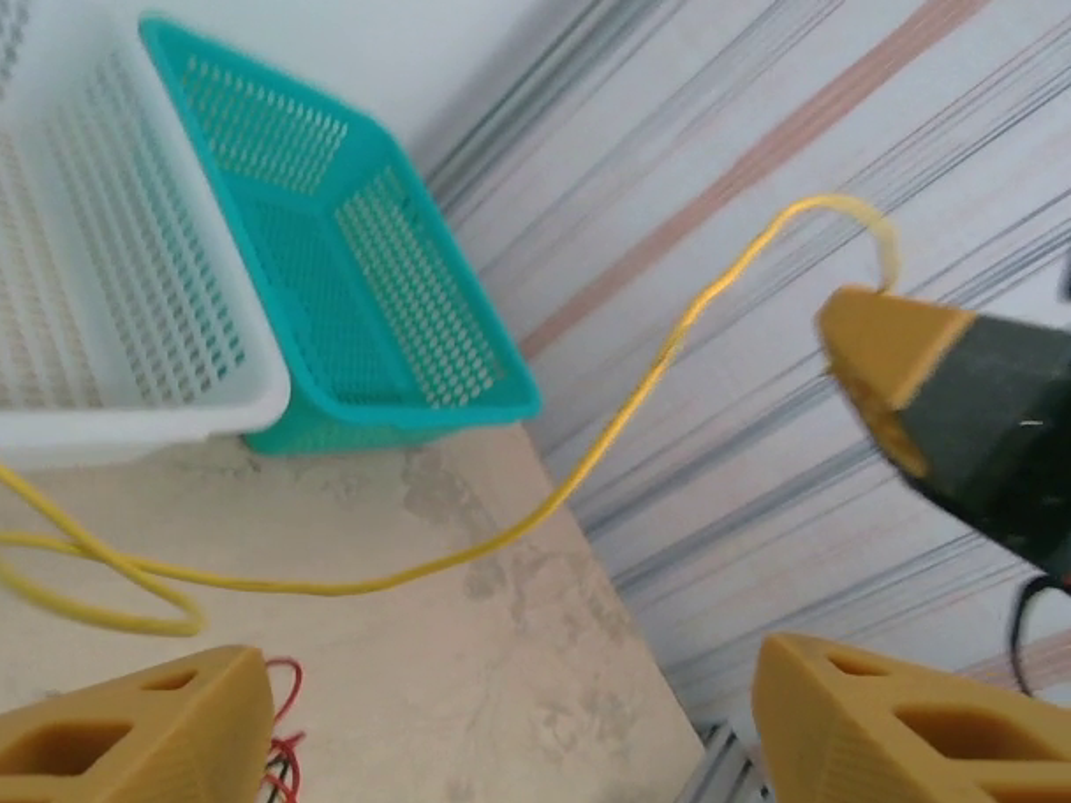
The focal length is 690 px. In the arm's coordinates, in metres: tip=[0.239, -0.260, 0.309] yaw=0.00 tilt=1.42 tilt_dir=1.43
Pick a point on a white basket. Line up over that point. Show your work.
White basket: pixel (110, 335)
Where the gripper would land: below the picture
Offset right in the picture: about -0.081 m
Offset up in the picture: about 0.309 m
Picture right, in the arm's axes = (cos(yaw), sin(yaw)) = (cos(0.00), sin(0.00)) = (1.000, 0.000)
Picture up, in the arm's axes = (-sin(yaw), cos(yaw)) = (0.000, 1.000)
Move = offset right * picture right + offset up * picture up = -0.081 * (1.000, 0.000) + 0.309 * (0.000, 1.000) = (-0.081, 0.309) m
New position = tip + move = (0.239, -0.260) + (-0.081, 0.309) = (0.158, 0.049) m
Distance to move = sqrt((-0.081)^2 + 0.309^2) = 0.319 m
Lined up already (within 0.02 m)? 0.319 >= 0.02, so no
